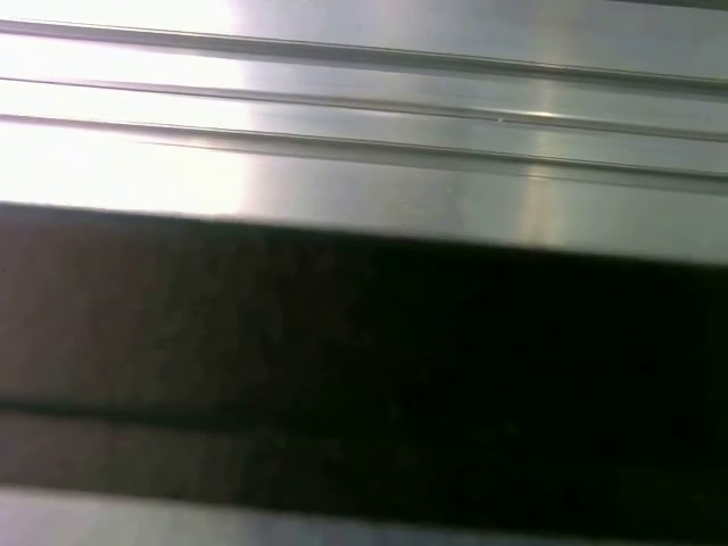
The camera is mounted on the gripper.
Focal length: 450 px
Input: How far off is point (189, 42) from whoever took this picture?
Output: 187 millimetres
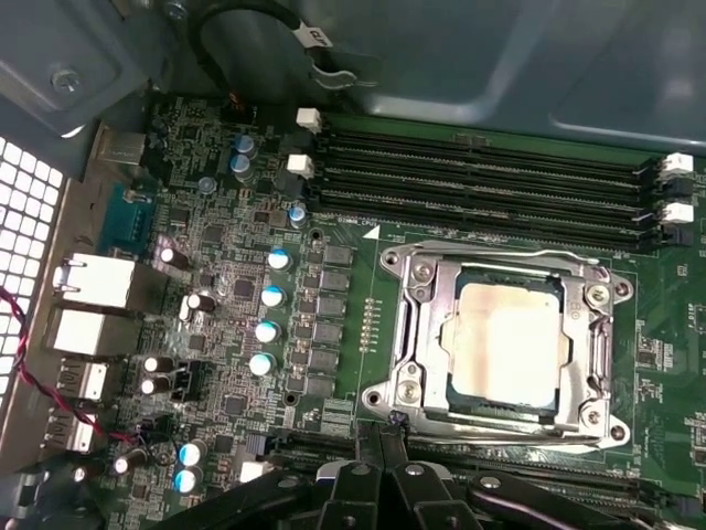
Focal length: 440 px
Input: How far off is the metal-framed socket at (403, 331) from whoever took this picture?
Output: 172 millimetres
